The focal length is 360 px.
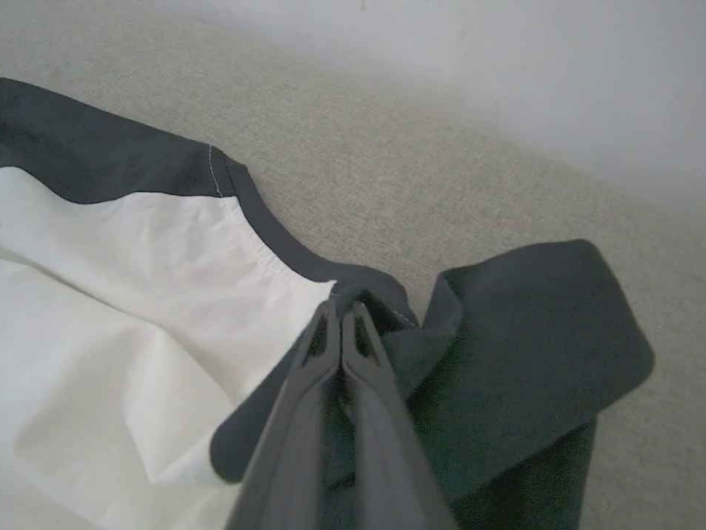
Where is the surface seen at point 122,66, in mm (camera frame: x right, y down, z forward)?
(-190, -163, 286)

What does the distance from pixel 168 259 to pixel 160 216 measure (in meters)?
0.03

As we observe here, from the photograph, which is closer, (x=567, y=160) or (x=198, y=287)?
(x=198, y=287)

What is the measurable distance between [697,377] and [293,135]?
0.26 metres

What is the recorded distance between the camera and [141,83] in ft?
0.90

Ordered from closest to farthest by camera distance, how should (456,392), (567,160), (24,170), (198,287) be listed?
(456,392) → (198,287) → (24,170) → (567,160)

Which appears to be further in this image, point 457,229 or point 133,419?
point 457,229

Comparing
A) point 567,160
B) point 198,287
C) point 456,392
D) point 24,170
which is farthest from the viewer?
point 567,160

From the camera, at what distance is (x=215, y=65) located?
296 mm

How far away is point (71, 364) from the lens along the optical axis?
0.15 meters

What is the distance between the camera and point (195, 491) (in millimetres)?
135

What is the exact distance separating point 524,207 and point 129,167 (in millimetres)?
249

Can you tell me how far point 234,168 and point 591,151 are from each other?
0.31m

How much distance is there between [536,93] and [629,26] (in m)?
0.08

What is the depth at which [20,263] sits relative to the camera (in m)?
0.18

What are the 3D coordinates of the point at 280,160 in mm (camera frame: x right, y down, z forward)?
(-47, -67, 232)

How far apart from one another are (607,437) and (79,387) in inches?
9.09

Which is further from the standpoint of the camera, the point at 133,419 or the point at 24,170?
the point at 24,170

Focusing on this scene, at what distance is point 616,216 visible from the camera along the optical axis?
234 millimetres

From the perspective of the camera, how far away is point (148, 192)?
21.1 centimetres

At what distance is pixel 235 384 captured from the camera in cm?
15.9

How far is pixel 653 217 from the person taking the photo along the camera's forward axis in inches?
9.36

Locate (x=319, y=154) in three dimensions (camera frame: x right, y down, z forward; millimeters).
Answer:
(-23, -72, 238)
